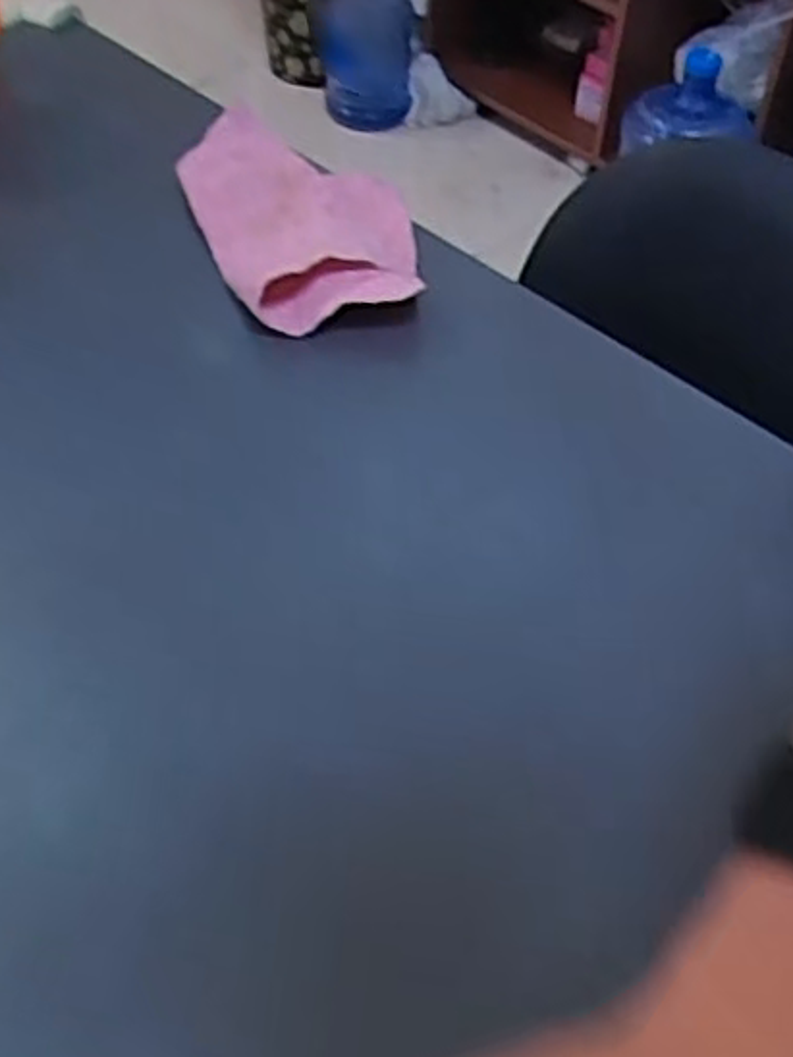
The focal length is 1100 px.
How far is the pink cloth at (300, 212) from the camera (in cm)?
60.8
